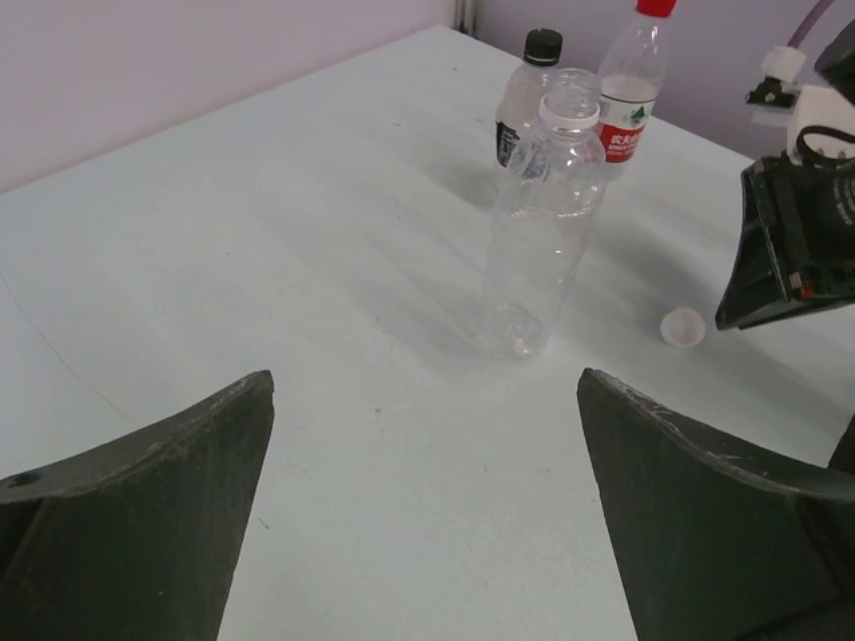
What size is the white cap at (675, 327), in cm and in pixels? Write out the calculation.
Actual size ≈ 3.7 cm
Opposite edges: (660, 327), (704, 327)
Size in pixels = 704 - 660 = 44 px
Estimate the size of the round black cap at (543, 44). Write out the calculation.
Actual size ≈ 2.9 cm
Opposite edges: (543, 28), (543, 66)
Size in pixels = 66 - 28 = 38 px
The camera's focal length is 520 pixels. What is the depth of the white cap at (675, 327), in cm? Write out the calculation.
Depth = focal length · actual size / size in pixels = 520 · 3.7 / 44 = 43.7 cm
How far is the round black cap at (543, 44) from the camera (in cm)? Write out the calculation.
Depth = focal length · actual size / size in pixels = 520 · 2.9 / 38 = 39.7 cm
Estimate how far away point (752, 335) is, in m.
0.43
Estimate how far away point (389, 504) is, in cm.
33.3
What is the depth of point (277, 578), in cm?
30.3
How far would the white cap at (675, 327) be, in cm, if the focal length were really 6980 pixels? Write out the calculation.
Depth = focal length · actual size / size in pixels = 6980 · 3.7 / 44 = 587.0 cm
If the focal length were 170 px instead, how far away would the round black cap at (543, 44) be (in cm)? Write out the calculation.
Depth = focal length · actual size / size in pixels = 170 · 2.9 / 38 = 13.0 cm
